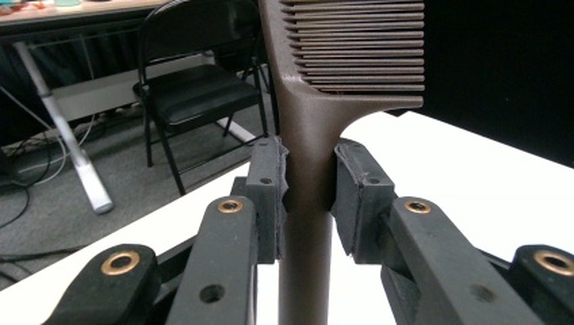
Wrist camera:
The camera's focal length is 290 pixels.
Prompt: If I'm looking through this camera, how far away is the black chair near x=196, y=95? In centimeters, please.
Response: 111.0 cm

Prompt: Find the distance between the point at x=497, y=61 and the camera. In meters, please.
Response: 0.840 m

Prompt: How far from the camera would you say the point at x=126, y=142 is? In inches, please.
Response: 64.3 in

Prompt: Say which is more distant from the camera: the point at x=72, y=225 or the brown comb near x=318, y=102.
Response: the point at x=72, y=225

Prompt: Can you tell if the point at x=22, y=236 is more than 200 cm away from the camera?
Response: no

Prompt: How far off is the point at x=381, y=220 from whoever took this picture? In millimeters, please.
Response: 80 mm

